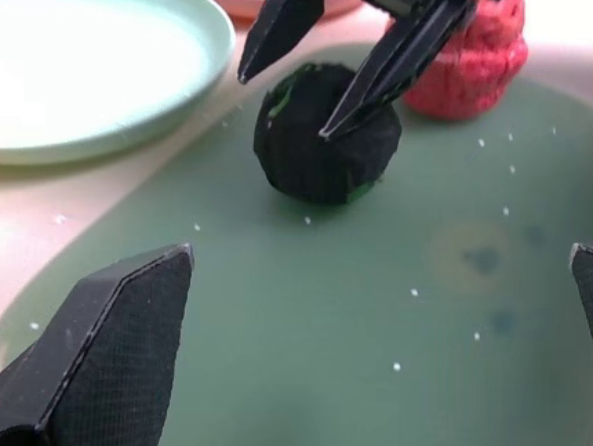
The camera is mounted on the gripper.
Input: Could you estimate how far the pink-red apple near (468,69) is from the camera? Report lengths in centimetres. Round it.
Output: The pink-red apple near (468,69) sits about 26 centimetres away.
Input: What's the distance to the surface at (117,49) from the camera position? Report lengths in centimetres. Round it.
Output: It's roughly 34 centimetres from the lens.
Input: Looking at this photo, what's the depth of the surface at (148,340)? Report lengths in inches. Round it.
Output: Its depth is about 3 inches.
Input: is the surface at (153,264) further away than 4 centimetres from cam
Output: Yes.
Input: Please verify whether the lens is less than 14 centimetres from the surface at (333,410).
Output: No.
